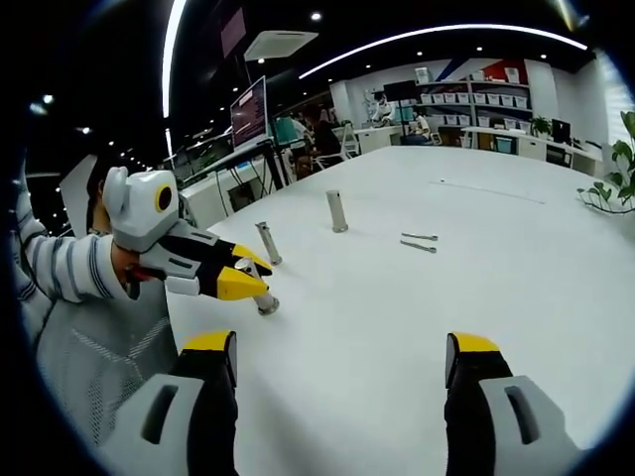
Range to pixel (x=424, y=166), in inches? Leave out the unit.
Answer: 23.2
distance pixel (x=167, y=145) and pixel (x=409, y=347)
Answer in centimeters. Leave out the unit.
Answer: 607.7
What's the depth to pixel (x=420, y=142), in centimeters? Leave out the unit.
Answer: 321.6
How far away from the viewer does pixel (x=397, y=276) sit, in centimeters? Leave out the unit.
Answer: 22.2
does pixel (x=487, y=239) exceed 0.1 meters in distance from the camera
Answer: Yes
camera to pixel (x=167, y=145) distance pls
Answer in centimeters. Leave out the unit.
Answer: 370.2
